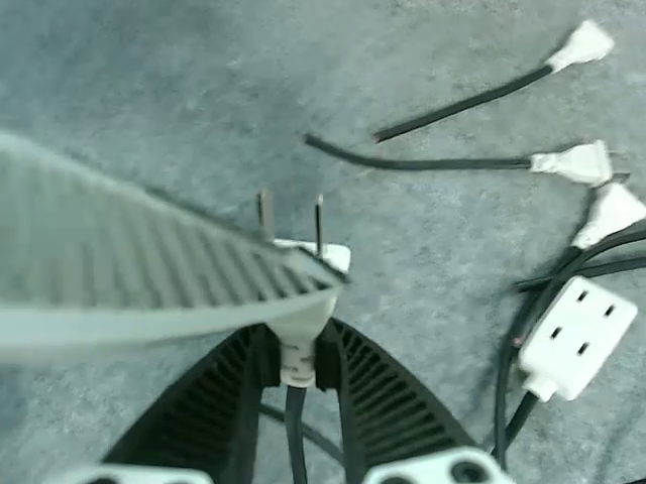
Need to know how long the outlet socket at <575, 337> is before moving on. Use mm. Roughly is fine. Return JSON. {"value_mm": 57}
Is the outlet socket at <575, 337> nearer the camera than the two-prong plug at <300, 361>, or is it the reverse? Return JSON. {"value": "two-prong plug"}
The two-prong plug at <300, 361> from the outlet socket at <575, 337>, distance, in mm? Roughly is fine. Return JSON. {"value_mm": 139}
